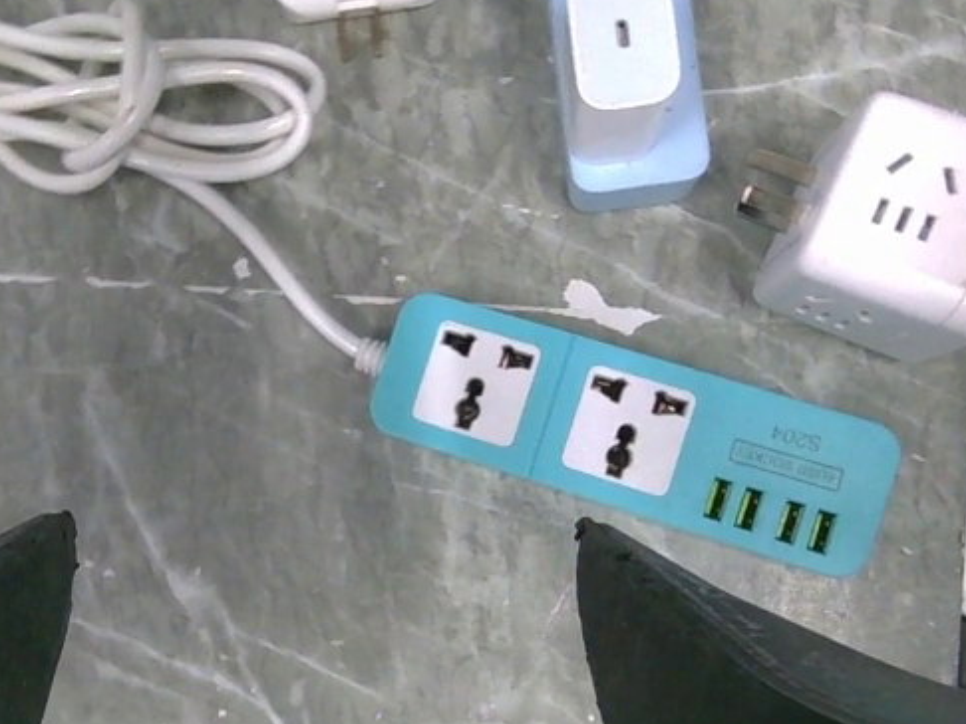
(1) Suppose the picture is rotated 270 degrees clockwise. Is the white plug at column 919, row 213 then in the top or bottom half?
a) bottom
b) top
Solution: b
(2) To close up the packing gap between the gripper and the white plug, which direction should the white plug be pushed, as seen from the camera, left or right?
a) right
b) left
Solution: b
